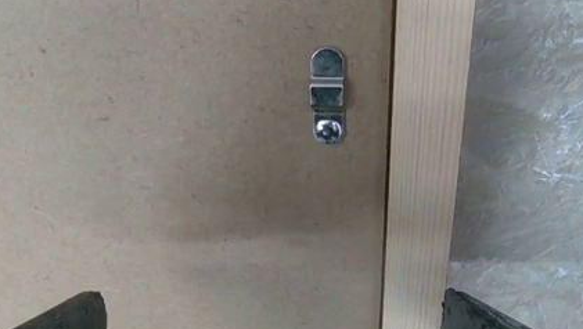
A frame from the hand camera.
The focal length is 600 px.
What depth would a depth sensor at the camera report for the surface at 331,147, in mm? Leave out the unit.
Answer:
151
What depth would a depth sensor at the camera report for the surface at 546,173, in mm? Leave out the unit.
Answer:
148
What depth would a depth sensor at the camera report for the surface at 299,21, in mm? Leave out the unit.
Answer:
139
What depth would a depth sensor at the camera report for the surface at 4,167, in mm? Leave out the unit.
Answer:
171
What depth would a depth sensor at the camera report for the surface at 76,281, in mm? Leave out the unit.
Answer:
188
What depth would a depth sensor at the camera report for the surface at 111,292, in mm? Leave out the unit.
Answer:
186
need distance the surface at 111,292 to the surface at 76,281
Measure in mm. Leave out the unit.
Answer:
12
